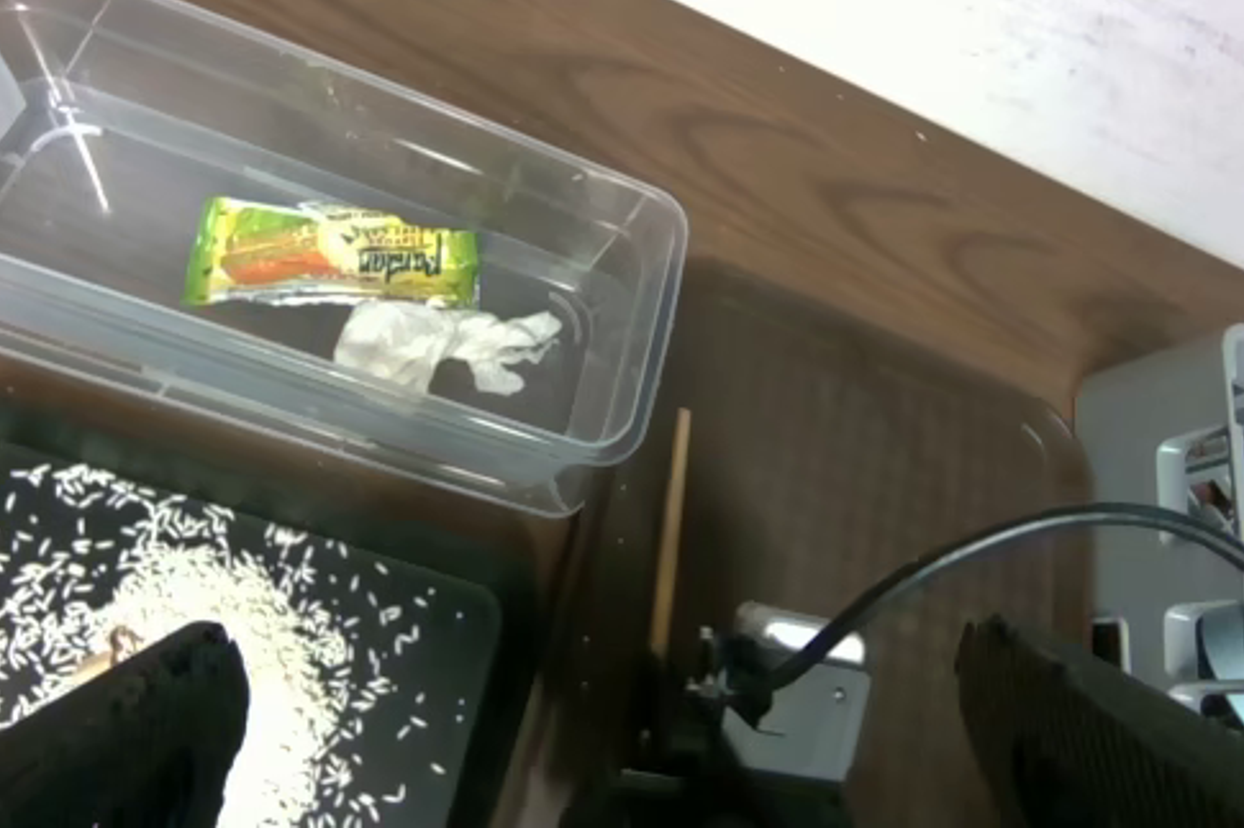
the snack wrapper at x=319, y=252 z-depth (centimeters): 40.9
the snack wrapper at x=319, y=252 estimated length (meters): 0.134
